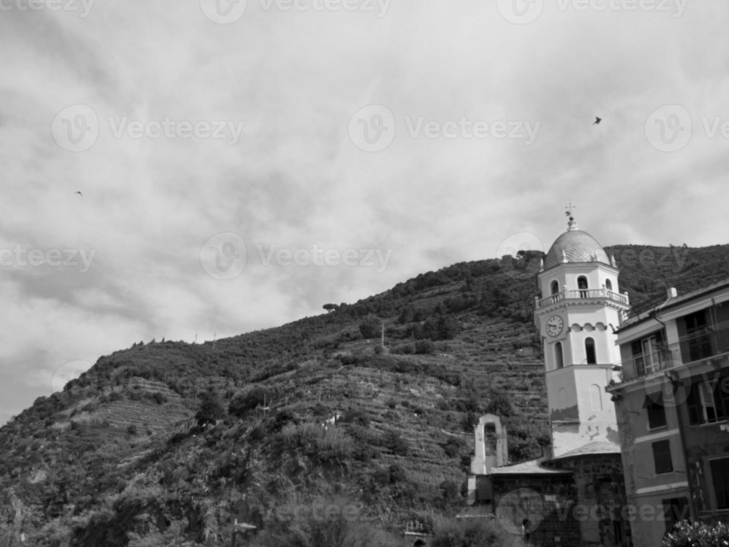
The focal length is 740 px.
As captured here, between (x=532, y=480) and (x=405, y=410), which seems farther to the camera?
(x=405, y=410)

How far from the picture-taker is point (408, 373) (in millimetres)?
79812

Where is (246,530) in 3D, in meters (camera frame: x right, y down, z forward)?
(-7.73, 16.88, 48.31)

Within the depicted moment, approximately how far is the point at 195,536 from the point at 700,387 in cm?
3776

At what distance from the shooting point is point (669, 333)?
3006 cm

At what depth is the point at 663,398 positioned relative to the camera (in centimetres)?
2947

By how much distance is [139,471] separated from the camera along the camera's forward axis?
72938 millimetres

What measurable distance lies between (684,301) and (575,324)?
35.7 ft

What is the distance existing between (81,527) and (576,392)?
48893mm

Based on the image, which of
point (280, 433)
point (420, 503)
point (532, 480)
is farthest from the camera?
point (280, 433)

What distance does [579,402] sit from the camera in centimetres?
3831

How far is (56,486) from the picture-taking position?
79312 millimetres

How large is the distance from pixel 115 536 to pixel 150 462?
15020mm

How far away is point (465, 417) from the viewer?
66.4 metres

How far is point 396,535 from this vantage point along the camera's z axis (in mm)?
39656

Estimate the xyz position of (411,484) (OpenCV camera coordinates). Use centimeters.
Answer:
(335, 1494, 5203)

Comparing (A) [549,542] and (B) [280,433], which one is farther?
(B) [280,433]

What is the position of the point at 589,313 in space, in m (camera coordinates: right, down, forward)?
(12.30, 2.18, 40.25)

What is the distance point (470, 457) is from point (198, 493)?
2143 cm

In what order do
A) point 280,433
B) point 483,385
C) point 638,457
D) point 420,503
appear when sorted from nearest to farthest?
point 638,457 < point 420,503 < point 280,433 < point 483,385

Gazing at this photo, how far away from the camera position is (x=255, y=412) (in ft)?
240

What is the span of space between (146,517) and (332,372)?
27160 millimetres
